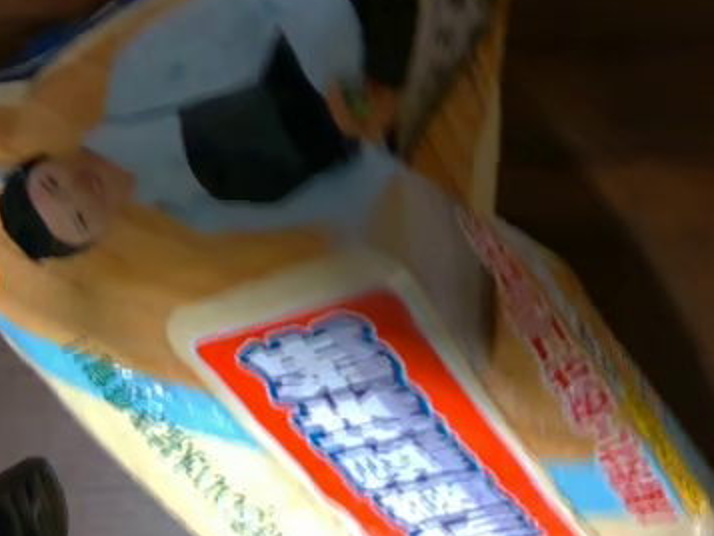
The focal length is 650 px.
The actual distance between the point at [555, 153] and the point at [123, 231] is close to 101mm.
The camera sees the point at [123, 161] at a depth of 111mm.
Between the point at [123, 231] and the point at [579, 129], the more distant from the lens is the point at [579, 129].
